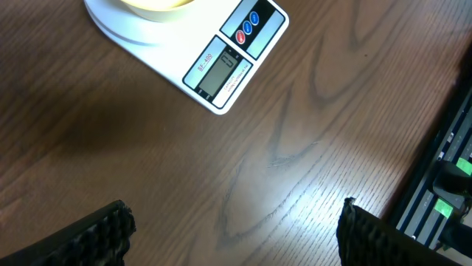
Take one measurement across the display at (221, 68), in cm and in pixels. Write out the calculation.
True size: about 5.1 cm
Edges: (205, 91), (231, 56)
Size in the image = sqrt((231 - 205)^2 + (91 - 56)^2) = 44 px
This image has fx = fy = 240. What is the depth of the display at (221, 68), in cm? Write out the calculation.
Depth = focal length * true size / size in the image = 240 * 5.1 / 44 = 27.8 cm
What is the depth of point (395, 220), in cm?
30.3
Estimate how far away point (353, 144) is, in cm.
31.4
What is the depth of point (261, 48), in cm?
28.6
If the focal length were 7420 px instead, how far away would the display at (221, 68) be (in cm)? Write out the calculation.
Depth = focal length * true size / size in the image = 7420 * 5.1 / 44 = 860.0 cm
